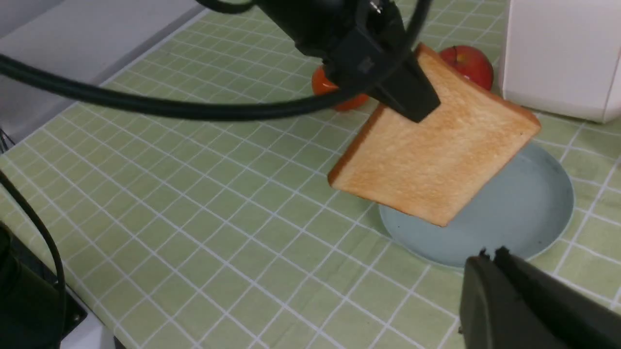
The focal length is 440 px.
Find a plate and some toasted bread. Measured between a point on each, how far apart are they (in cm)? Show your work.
Plate: at (516, 216), depth ≈ 43.4 cm
Toasted bread: at (415, 166), depth ≈ 31.9 cm
Offset across the image ≈ 13.2 cm
Depth offset = 43.4 - 31.9 = 11.5 cm
Total distance = √(offset across the image² + depth offset²) = √(13.2² + 11.5²) = 17.5 cm
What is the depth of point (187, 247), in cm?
53.4
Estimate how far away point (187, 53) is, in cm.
92.7
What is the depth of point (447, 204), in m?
0.338
